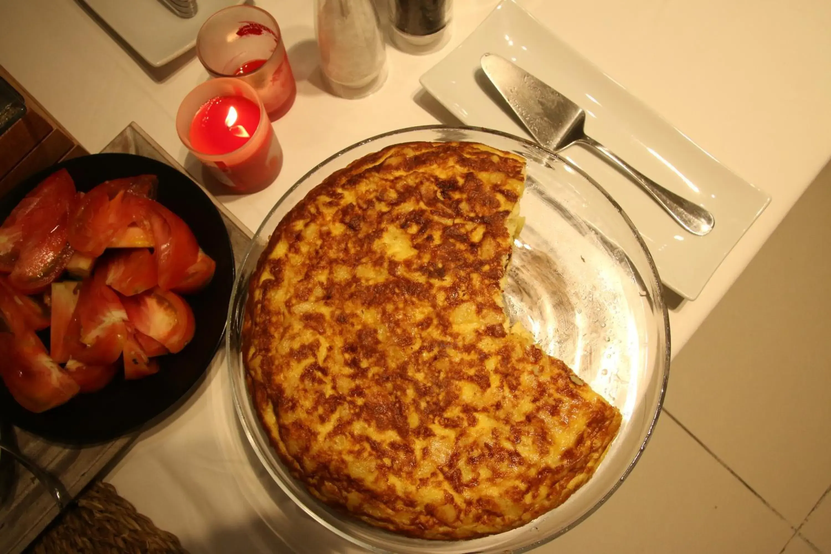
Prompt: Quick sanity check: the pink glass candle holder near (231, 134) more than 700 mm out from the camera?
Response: no

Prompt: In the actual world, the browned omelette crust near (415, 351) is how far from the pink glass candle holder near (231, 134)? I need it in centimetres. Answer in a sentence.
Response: The vector from the browned omelette crust near (415, 351) to the pink glass candle holder near (231, 134) has a length of 21.8 cm.

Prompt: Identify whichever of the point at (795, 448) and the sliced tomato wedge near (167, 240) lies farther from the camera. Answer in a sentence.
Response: Of the point at (795, 448) and the sliced tomato wedge near (167, 240), the more distant from the viewpoint is the point at (795, 448).

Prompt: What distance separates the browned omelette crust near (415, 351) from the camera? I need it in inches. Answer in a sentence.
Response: The browned omelette crust near (415, 351) lies at roughly 16.4 in from the camera.

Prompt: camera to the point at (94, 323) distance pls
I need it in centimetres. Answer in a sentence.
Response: The point at (94, 323) lies at roughly 43.3 cm from the camera.

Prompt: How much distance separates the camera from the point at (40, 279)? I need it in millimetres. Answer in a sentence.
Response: The z-distance from the camera to the point at (40, 279) is 445 mm.

